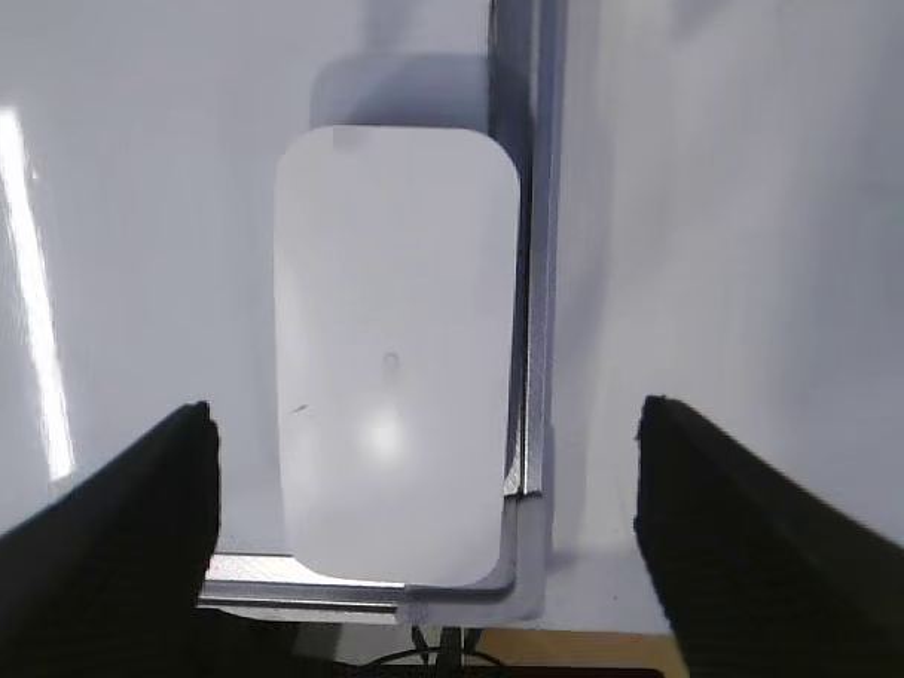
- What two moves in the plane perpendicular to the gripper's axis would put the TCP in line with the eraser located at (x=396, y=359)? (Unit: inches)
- It's 0.2 inches left and 0.9 inches down in the gripper's frame.
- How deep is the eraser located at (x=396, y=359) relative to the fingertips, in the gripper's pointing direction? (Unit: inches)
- The eraser located at (x=396, y=359) is 2.7 inches ahead.
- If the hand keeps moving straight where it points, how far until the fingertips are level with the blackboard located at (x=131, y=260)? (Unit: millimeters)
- 117 millimeters along the approach axis.
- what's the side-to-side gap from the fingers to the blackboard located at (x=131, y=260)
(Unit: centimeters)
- It comes to 9.0 centimeters left.
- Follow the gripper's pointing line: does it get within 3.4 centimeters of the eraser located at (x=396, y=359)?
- Yes.
